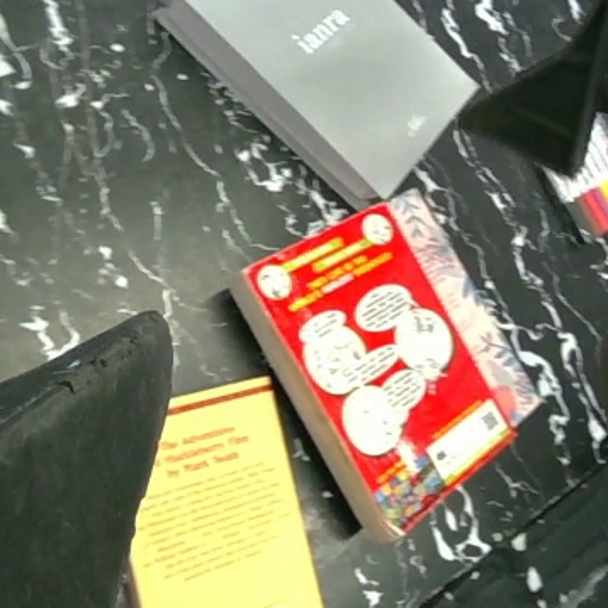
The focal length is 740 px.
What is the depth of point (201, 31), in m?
0.528
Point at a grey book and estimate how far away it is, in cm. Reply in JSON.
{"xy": [279, 14], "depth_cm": 55.4}
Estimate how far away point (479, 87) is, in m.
0.687
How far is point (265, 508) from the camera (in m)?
0.455
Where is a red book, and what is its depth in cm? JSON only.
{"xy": [389, 354], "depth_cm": 50.4}
